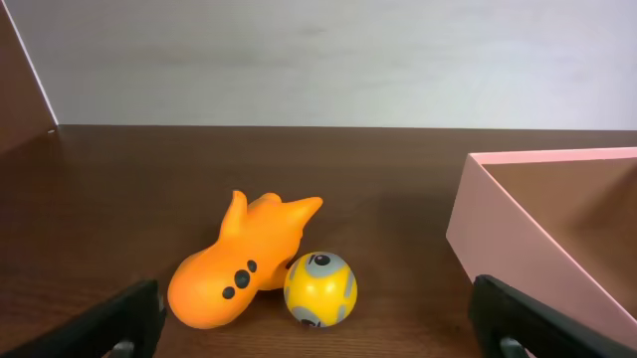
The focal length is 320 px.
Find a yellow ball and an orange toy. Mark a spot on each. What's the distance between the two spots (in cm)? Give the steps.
Yellow ball: at (319, 287), depth ≈ 23.5 cm
Orange toy: at (220, 277), depth ≈ 23.8 cm
Gap across the image ≈ 7.4 cm
Depth gap = 23.8 - 23.5 = 0.3 cm
Distance = sqrt(gap across the image^2 + depth gap^2) = sqrt(7.4^2 + 0.3^2) = 7.4 cm
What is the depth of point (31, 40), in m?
0.564
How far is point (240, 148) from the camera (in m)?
0.543
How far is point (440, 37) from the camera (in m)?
0.529
